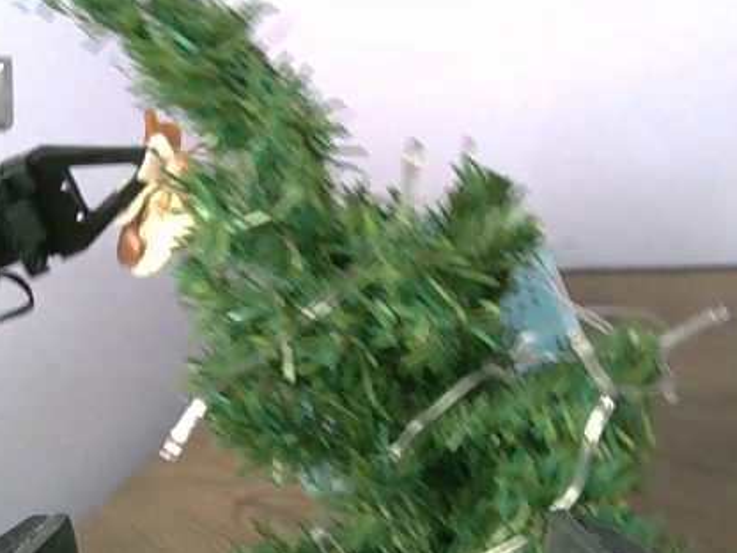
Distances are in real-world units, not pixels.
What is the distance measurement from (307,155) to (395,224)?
3.6cm

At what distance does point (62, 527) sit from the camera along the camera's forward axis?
0.087 meters

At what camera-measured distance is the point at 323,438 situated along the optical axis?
0.246 m

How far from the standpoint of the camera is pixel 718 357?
621 mm

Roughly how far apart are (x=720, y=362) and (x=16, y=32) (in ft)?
2.720

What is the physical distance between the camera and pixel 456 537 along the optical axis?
0.763ft

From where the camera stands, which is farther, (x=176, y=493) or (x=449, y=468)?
(x=176, y=493)

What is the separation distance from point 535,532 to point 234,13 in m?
0.202

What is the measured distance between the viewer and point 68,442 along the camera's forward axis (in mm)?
836

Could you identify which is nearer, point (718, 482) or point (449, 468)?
point (449, 468)

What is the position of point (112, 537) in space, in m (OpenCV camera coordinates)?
(-0.284, 0.291, 0.731)

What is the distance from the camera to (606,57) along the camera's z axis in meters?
0.703

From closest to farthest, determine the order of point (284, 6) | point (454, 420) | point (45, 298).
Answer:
point (454, 420), point (45, 298), point (284, 6)

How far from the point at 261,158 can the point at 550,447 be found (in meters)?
0.135

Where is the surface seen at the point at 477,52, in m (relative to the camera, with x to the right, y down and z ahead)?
(0.116, -0.242, 0.773)

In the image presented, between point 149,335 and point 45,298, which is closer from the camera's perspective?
point 45,298

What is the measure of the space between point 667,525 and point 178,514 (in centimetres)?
47.8

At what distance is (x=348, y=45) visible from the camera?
0.862 meters

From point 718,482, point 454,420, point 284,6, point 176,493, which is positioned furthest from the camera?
point 284,6

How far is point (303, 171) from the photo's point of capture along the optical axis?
223 mm

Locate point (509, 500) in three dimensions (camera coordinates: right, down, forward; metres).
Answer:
(0.043, 0.070, 0.217)

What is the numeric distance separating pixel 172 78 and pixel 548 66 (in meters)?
0.592

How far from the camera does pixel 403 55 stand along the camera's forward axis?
0.827m
